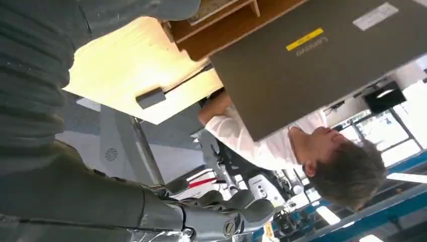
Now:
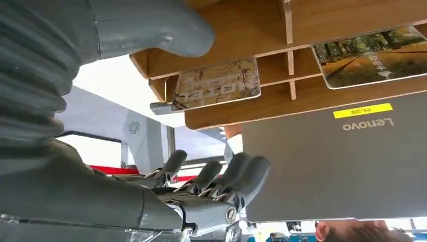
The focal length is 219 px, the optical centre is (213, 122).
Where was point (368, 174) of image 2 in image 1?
[324, 76]
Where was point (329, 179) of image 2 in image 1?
[299, 90]
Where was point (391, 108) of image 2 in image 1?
[322, 30]
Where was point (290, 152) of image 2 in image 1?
[266, 84]
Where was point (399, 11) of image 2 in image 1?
out of view
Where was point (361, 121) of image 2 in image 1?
[307, 45]
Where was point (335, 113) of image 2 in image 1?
[287, 47]
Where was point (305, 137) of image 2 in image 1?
[272, 70]
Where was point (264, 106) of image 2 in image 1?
[241, 27]
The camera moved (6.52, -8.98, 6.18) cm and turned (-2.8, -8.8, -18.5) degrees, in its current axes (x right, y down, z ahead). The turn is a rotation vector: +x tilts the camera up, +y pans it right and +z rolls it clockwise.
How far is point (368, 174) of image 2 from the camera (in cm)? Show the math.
Match in image 1: (324, 76)
Lens distortion: small
Without the rotation = (324, 76) rotated by (2.8, 8.8, 18.5) degrees = (383, 107)
Disparity in y = 107 - 174 = -67 px
Pixels from centre = 107 - 122 = -15 px
Depth = (focal length * move down - pixels from centre * move ahead) / disparity = (219 * (-8.98) - (-15) * 6.18) / (-67) = (-1966.62 - (-92.7)) / (-67) = -1873.92 / (-67) = 28.0 cm
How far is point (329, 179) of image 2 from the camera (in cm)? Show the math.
Match in image 1: (299, 90)
Lens distortion: small
Without the rotation = (299, 90) rotated by (2.8, 8.8, 18.5) degrees = (349, 113)
Disparity in y = 113 - 179 = -66 px
Pixels from centre = 113 - 122 = -9 px
Depth = (focal length * move down - pixels from centre * move ahead) / disparity = (219 * (-8.98) - (-9) * 6.18) / (-66) = (-1966.62 - (-55.62)) / (-66) = -1911 / (-66) = 29.0 cm
